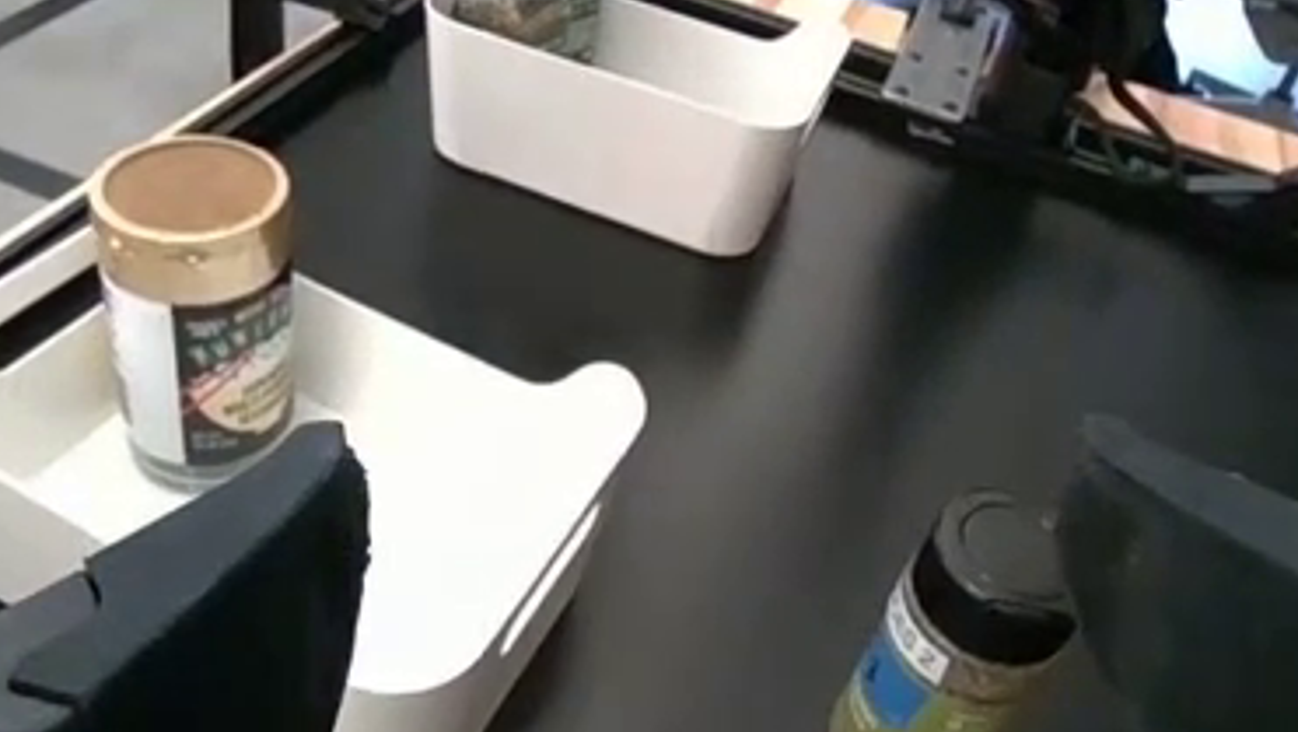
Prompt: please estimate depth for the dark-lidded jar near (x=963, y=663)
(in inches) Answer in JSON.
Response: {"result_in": 12}

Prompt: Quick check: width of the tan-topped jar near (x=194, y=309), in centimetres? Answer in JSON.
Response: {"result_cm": 6}

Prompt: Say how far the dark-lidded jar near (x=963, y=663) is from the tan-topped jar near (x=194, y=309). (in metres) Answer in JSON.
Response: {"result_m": 0.24}

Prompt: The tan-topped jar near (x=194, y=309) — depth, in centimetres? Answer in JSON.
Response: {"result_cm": 34}

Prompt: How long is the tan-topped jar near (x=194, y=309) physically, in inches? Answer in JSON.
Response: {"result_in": 5}

